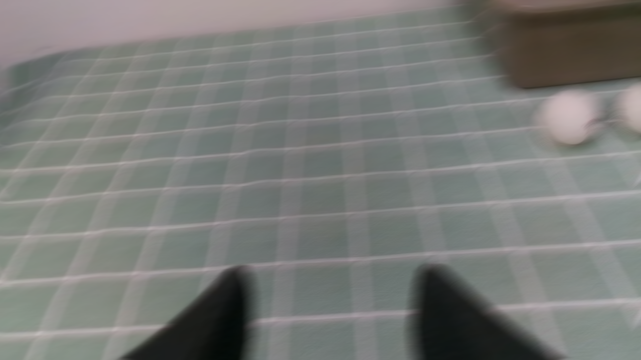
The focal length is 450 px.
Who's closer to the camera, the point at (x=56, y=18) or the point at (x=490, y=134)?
point at (x=490, y=134)
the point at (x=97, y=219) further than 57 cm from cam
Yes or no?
no
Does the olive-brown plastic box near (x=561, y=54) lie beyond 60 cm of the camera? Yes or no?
no
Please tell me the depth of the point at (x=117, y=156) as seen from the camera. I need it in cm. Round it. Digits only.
39
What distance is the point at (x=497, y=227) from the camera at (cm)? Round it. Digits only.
29
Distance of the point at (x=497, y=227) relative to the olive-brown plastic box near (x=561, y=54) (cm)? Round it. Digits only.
17
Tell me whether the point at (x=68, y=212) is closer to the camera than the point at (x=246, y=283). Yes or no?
no
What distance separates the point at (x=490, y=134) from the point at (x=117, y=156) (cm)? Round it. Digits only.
31
